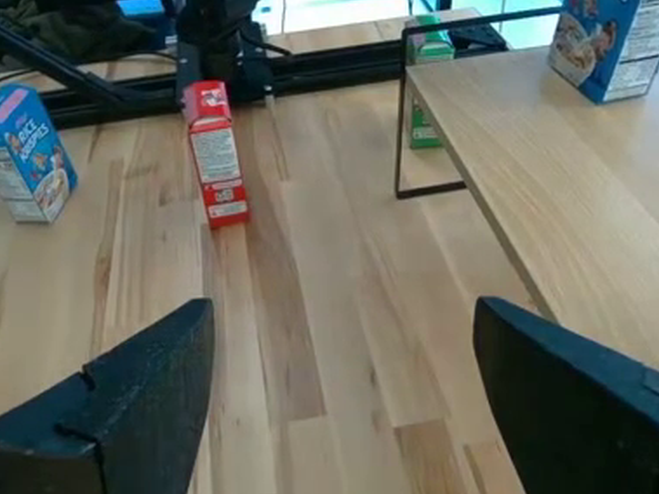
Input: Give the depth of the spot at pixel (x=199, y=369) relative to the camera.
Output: 0.093 metres.
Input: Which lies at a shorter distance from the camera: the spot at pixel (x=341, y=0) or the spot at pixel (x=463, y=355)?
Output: The spot at pixel (x=463, y=355).
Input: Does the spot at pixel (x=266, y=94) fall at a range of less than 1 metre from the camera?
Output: Yep.
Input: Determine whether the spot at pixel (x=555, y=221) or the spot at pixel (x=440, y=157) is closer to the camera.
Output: The spot at pixel (x=555, y=221).
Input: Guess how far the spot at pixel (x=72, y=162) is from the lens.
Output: 0.655 metres.
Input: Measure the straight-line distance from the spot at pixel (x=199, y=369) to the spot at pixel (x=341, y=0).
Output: 3.158 metres.
